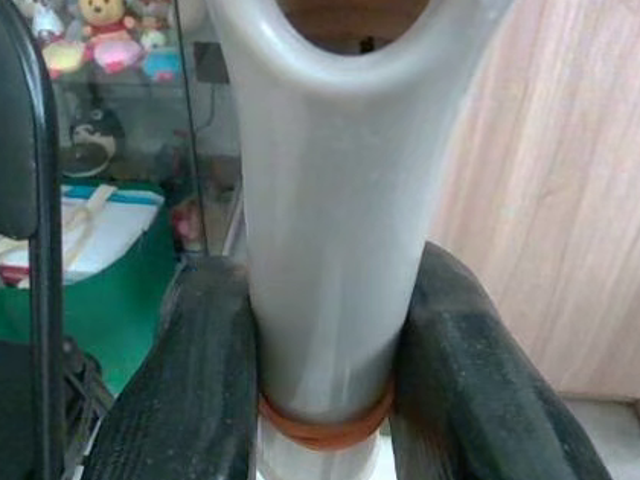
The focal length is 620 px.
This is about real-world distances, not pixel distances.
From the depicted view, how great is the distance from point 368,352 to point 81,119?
1217 millimetres

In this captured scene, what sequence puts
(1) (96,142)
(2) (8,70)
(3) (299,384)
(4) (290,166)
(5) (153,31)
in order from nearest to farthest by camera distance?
(4) (290,166)
(3) (299,384)
(2) (8,70)
(5) (153,31)
(1) (96,142)

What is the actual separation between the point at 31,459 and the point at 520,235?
1.806ft

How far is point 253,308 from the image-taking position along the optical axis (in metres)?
0.08

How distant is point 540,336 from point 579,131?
308mm

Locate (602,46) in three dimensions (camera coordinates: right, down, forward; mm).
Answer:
(252, -173, 576)

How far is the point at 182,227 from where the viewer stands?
1065mm

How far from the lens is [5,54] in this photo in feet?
1.19

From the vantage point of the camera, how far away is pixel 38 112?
0.37m

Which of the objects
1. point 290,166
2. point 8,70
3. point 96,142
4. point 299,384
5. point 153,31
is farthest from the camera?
point 96,142

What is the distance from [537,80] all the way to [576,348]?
1.321 feet

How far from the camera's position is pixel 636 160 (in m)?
0.65

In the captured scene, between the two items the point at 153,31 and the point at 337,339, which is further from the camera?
the point at 153,31

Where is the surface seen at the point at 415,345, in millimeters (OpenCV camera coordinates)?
(12, 13, 77)

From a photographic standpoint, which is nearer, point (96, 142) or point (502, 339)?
point (502, 339)

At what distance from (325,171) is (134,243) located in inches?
33.66

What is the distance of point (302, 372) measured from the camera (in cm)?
8.0

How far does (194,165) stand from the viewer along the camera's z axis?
3.415 ft

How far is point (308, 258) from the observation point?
68 millimetres

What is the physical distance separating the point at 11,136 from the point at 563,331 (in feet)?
2.30

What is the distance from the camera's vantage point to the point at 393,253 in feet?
0.22

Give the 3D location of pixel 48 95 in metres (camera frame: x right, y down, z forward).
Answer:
(-0.168, -0.089, 0.372)
